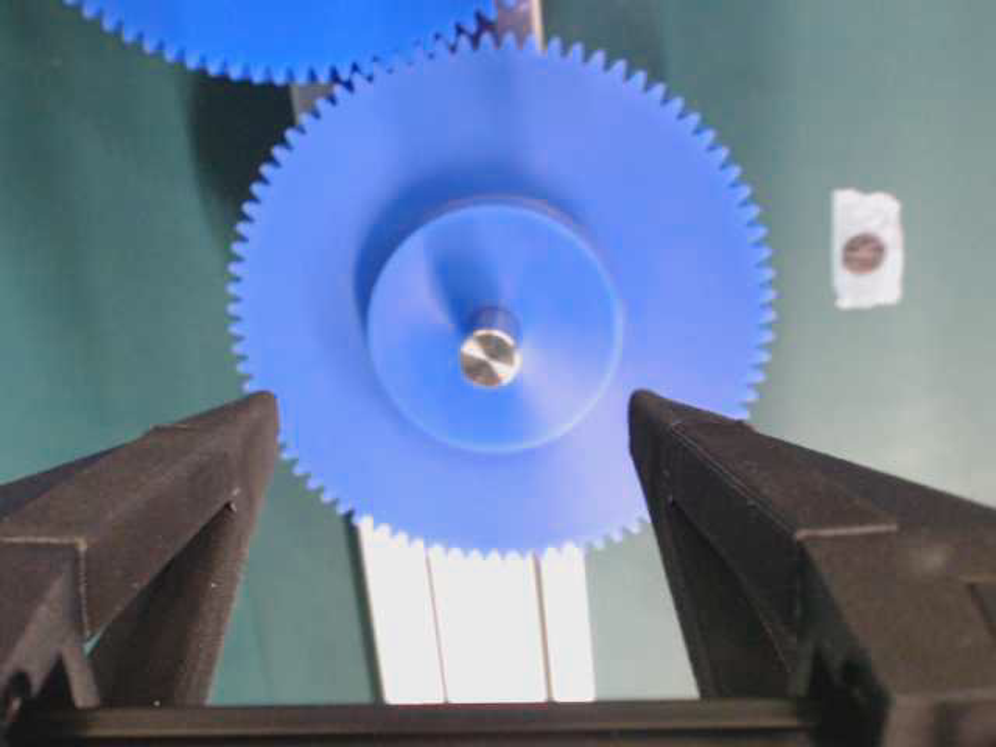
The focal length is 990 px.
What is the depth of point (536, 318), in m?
0.21
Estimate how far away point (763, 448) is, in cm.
12.2
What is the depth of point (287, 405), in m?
0.23
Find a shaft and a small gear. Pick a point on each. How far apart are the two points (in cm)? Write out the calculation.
Shaft: at (489, 354), depth ≈ 19.9 cm
Small gear: at (503, 296), depth ≈ 21.4 cm
Gap in the image plane ≈ 1.3 cm
Depth gap = 21.4 - 19.9 = 1.5 cm
Total distance = √(gap in the image plane² + depth gap²) = √(1.3² + 1.5²) = 2.0 cm
